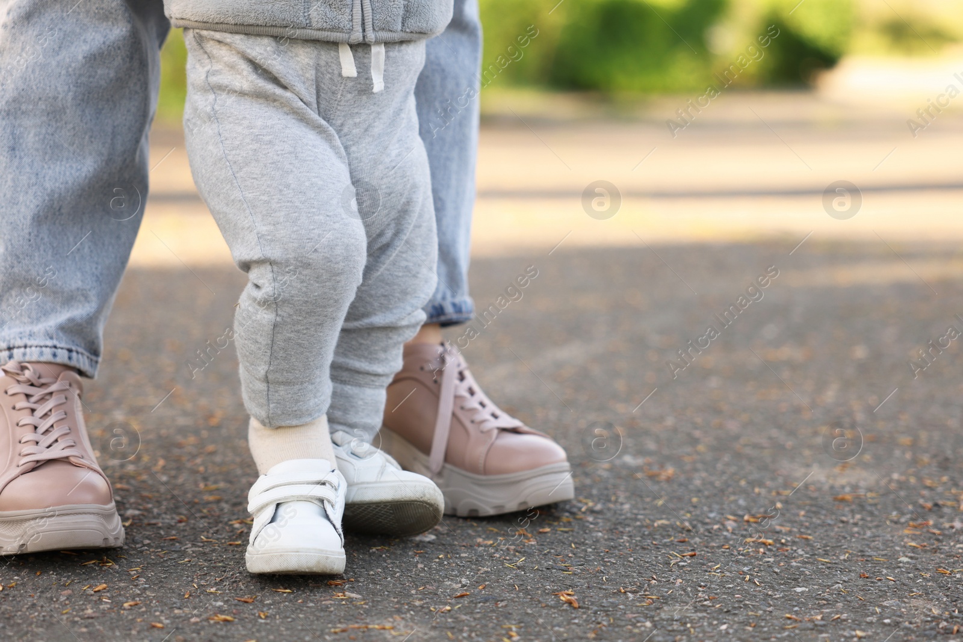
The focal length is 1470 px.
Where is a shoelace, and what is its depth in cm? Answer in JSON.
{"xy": [468, 402], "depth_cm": 119.2}
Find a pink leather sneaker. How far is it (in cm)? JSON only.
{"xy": [467, 440], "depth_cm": 116.8}
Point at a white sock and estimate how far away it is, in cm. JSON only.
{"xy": [289, 443], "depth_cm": 103.6}
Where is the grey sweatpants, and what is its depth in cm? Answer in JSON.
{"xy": [314, 216], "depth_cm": 97.8}
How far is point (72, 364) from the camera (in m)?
1.099
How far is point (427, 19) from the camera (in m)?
1.042
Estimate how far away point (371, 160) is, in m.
1.037
